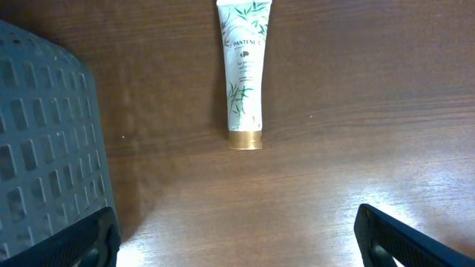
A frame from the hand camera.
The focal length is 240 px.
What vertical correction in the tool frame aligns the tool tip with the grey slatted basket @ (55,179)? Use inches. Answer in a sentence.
The up/down move of the end effector in its own frame that lines it up with the grey slatted basket @ (55,179) is 3.0 inches down.

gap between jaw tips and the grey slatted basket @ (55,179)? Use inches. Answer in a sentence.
The separation between the fingertips and the grey slatted basket @ (55,179) measures 9.4 inches.

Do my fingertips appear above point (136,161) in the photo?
No.

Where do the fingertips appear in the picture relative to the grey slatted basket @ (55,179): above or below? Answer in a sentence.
The fingertips appear below the grey slatted basket @ (55,179) in the picture.

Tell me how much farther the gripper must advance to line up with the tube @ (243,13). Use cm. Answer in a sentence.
Only counting the approach direction, the tube @ (243,13) is forward of the fingertip plane by 30.0 centimeters.

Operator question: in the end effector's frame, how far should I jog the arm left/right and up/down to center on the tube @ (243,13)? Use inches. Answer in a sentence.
Aligning the claw with the tube @ (243,13) in the gripper's frame takes 0.2 inches right and 3.0 inches up.

